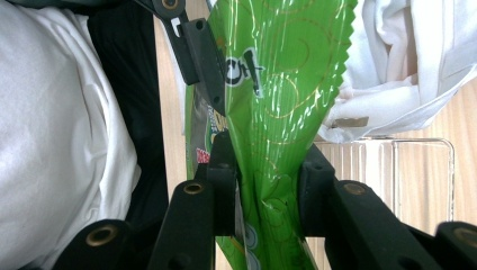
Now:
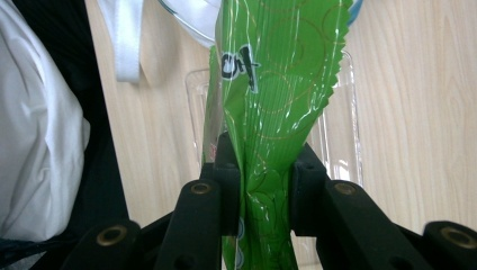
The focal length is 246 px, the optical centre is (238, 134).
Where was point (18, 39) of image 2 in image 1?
[92, 85]
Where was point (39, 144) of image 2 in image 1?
[92, 186]
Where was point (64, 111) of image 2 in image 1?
[121, 159]
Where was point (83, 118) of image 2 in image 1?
[136, 166]
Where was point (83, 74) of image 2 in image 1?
[144, 121]
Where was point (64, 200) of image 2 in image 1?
hidden
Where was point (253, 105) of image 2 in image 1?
moved
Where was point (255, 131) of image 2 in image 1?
moved
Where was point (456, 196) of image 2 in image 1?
out of view
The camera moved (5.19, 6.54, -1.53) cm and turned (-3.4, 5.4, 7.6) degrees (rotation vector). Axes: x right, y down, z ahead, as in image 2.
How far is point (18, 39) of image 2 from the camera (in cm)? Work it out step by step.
In image 1: (92, 85)
Lens distortion: small
With the camera's turn undone = (92, 85) rotated by (3.4, -5.4, -7.6) degrees = (50, 89)
Shift in y = 89 - 39 = 50 px
Pixels from centre = 89 - 134 = -45 px
Depth = (focal length × move down - pixels from centre × move ahead) / shift = (246 × 6.54 - (-45) × (-1.53)) / 50 = (1608.84 - 68.85) / 50 = 1539.99 / 50 = 30.8 cm
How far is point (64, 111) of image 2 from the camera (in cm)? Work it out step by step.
In image 1: (121, 159)
Lens distortion: small
With the camera's turn undone = (121, 159) rotated by (3.4, -5.4, -7.6) degrees = (96, 163)
Shift in y = 163 - 111 = 52 px
Pixels from centre = 163 - 134 = 29 px
Depth = (focal length × move down - pixels from centre × move ahead) / shift = (246 × 6.54 - 29 × (-1.53)) / 52 = (1608.84 - (-44.37)) / 52 = 1653.21 / 52 = 31.8 cm
